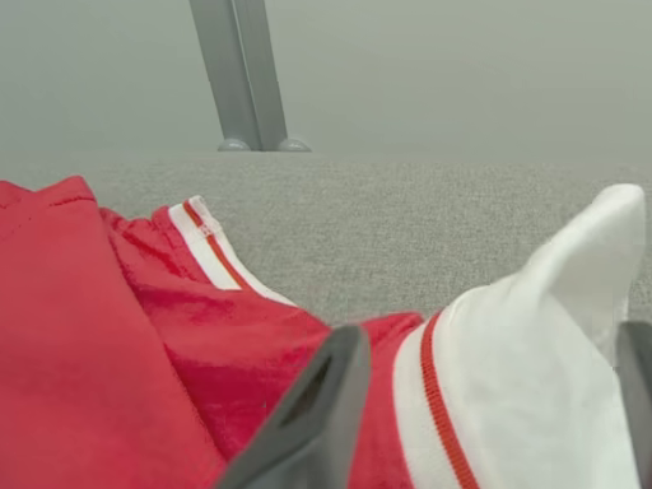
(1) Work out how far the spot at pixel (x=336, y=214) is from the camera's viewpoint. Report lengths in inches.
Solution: The range from the camera to the spot at pixel (x=336, y=214) is 12.5 inches.
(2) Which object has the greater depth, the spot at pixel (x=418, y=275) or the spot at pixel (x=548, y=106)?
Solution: Seen from the camera, of the spot at pixel (x=418, y=275) and the spot at pixel (x=548, y=106) the further one is the spot at pixel (x=548, y=106).
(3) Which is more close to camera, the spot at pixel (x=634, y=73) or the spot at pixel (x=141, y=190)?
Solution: In the depth comparison of the spot at pixel (x=634, y=73) and the spot at pixel (x=141, y=190), the closer one is the spot at pixel (x=141, y=190).
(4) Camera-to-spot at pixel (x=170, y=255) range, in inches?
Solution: The spot at pixel (x=170, y=255) sits 10.9 inches from the camera.
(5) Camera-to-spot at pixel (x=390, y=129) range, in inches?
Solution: The spot at pixel (x=390, y=129) is at a depth of 27.4 inches.
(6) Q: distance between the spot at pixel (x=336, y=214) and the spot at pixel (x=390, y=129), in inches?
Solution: Measured point to point, the spot at pixel (x=336, y=214) and the spot at pixel (x=390, y=129) are 15.7 inches apart.
